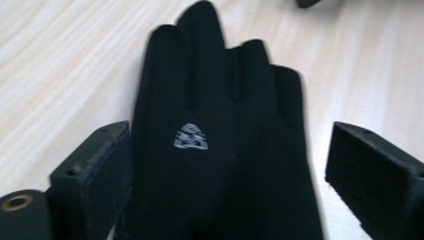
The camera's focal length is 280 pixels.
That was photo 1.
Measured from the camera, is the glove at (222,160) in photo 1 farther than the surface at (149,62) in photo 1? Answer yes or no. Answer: No.
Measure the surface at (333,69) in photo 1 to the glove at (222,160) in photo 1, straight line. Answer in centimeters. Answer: 13.2 cm.
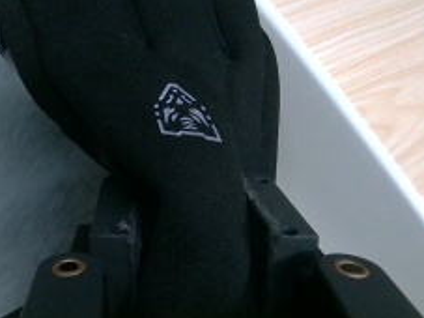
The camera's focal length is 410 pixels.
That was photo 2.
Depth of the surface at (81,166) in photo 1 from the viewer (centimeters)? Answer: 6.6 cm.
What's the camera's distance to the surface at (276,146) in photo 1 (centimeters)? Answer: 14.5 cm.
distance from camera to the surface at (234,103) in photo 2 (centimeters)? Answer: 11.2 cm.
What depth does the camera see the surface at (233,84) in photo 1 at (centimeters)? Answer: 16.5 cm.
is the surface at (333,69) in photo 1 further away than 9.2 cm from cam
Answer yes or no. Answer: Yes.
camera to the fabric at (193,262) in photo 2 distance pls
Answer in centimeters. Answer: 8.1 cm.
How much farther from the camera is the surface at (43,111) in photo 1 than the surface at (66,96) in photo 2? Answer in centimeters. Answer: 8.0 cm.
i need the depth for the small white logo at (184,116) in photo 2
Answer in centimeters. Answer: 9.3 cm.
